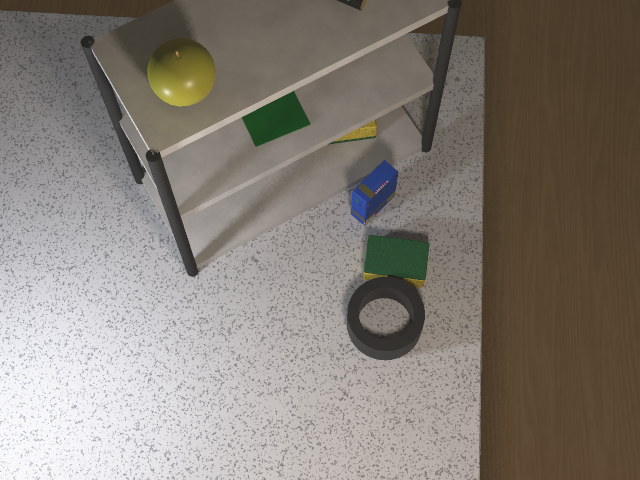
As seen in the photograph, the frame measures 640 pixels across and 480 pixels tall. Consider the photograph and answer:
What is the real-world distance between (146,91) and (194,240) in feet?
1.222

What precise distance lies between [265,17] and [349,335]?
1.576ft

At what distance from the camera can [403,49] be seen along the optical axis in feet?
4.790

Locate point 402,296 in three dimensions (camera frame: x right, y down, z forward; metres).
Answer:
(0.116, 0.079, 1.506)

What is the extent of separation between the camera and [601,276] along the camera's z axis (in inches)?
94.29

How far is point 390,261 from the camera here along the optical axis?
1520mm

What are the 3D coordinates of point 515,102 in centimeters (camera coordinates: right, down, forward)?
(46.5, -32.7, 255.5)

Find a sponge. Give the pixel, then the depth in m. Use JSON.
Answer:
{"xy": [396, 259], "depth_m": 1.521}

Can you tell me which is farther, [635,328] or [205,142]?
[635,328]

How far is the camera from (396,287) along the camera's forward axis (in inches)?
58.91

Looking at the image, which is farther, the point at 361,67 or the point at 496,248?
the point at 496,248

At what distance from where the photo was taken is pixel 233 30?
4.123 feet

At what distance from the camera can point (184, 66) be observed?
116.2 centimetres

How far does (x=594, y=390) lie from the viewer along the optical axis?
230.1 centimetres

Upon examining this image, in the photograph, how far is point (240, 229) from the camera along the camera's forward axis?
5.133 feet

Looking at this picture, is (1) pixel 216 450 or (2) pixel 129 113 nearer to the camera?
(2) pixel 129 113

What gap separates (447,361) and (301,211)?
0.305 meters

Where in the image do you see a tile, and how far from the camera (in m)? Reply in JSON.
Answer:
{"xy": [276, 119], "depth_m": 1.419}

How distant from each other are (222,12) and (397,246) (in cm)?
44.4
